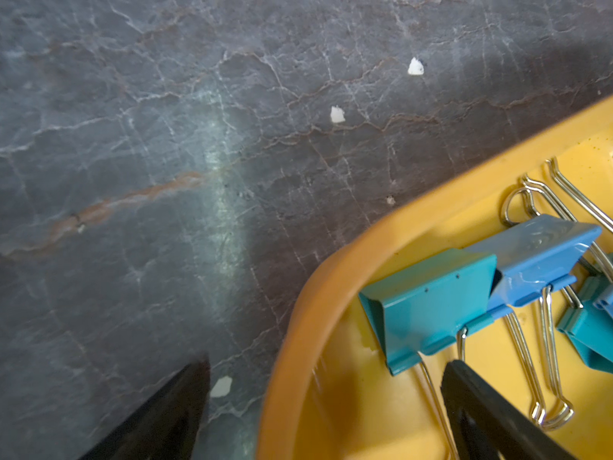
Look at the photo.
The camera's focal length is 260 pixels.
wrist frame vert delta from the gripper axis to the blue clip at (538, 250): 3.3 centimeters up
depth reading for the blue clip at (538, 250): 10.4 centimeters
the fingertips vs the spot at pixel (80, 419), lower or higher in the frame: higher
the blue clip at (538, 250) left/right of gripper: right
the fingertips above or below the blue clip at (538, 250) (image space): below
